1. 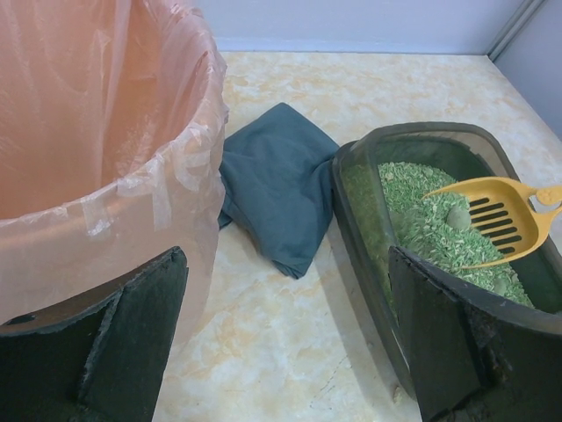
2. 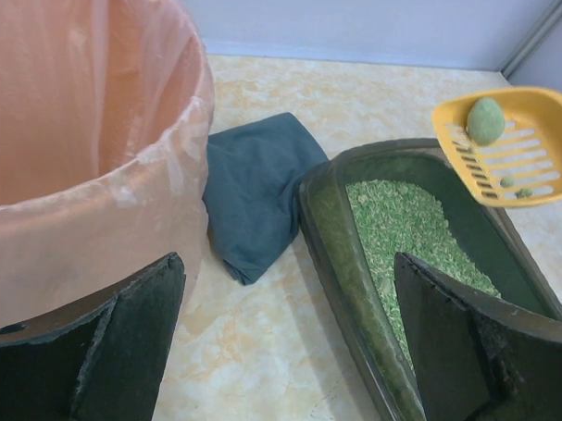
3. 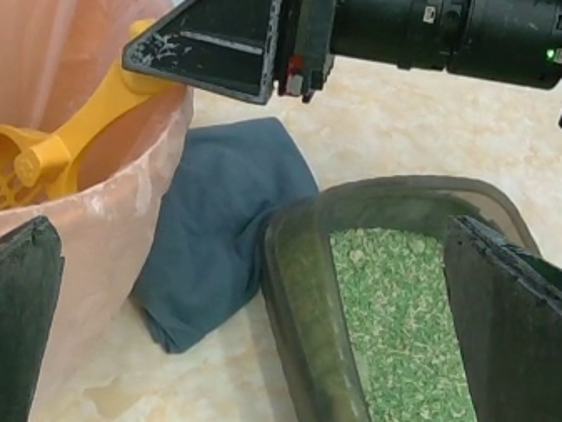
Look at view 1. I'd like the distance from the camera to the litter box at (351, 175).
413 millimeters

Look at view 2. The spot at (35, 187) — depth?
338 millimeters

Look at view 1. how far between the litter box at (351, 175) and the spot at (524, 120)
543 millimeters

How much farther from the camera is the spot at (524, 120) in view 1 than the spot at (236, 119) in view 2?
157 millimeters

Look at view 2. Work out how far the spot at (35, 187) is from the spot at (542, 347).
392 millimeters

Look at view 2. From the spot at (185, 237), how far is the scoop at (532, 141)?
283 millimeters

